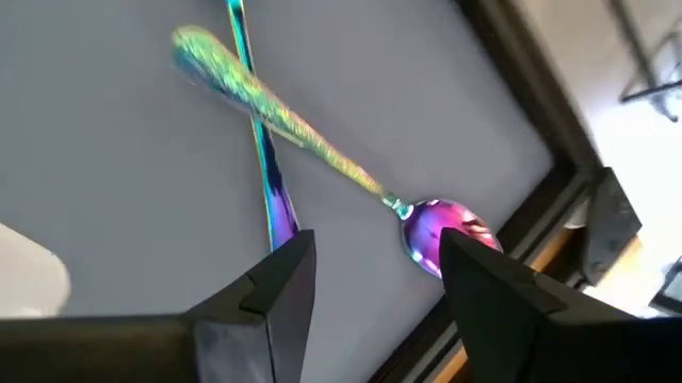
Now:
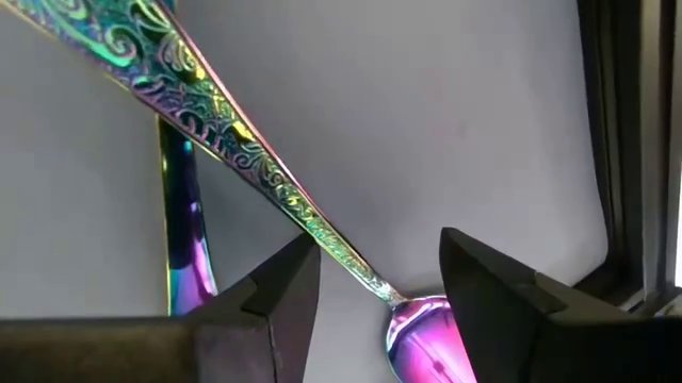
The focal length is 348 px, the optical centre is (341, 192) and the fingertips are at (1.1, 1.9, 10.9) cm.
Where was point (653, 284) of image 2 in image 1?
[589, 170]
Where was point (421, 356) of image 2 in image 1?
[423, 230]
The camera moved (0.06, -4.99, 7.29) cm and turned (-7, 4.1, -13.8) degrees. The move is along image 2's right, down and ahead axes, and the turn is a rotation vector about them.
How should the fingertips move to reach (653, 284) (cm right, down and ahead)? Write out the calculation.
Same point in image 1: (589, 170)
Lens distortion: small
With the camera's turn undone = (589, 170) rotated by (7, -4.1, 13.8) degrees = (558, 184)
Disparity in y = 184 - 284 = -100 px
Pixels from centre = 184 - 192 = -8 px
Depth = (focal length · move down - pixels from centre · move ahead) / disparity = (348 · (-4.99) - (-8) · 7.29) / (-100) = (-1736.52 - (-58.32)) / (-100) = -1678.2 / (-100) = 16.8 cm
Right of the camera ≈ 15.3 cm
Down from the camera ≈ 4.5 cm
Offset = (right, down, depth) - fingertips = (15.3, 4.5, 16.8) - (1.1, 1.9, 10.9) = (14.2, 2.6, 5.9) cm
Would the fingertips close on that exact spot? no
